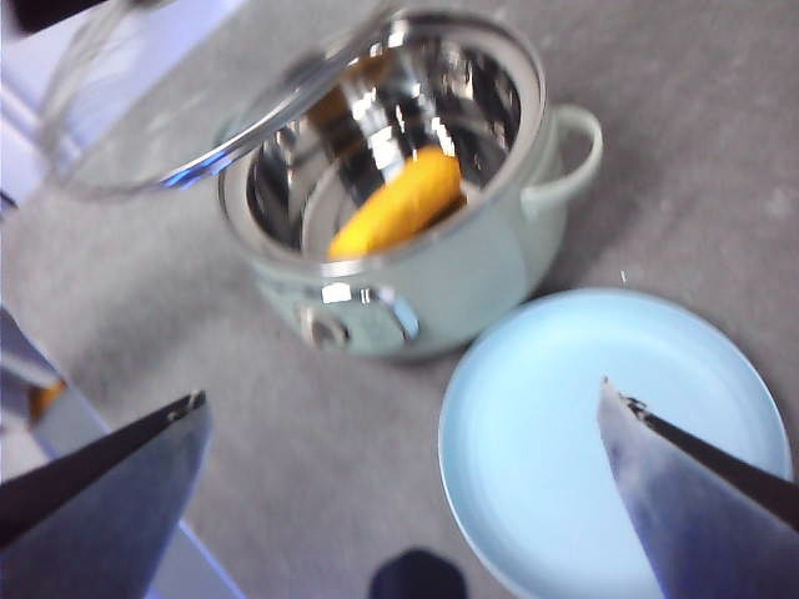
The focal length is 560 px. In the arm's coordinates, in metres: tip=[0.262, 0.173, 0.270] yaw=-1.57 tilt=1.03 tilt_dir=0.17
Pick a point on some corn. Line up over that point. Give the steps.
Corn: pixel (397, 201)
Spot straight below the gripper: (518, 588)
Gap right in the image ≈ -0.052 m
Gap up in the image ≈ 0.246 m
Image right, in the arm's axes = (cos(yaw), sin(yaw)) = (cos(-1.57), sin(-1.57)) = (0.001, -1.000)
Image up, in the arm's axes = (-sin(yaw), cos(yaw)) = (1.000, 0.001)
Move = gap right × image right + gap up × image up = -0.052 × (0.001, -1.000) + 0.246 × (1.000, 0.001) = (0.246, 0.052) m
Target = tip + move = (0.262, 0.173) + (0.246, 0.052) = (0.508, 0.225) m
Distance to move = √(0.246² + 0.052²) = 0.251 m
Already lined up (within 0.02 m)? 0.251 ≥ 0.02, so no
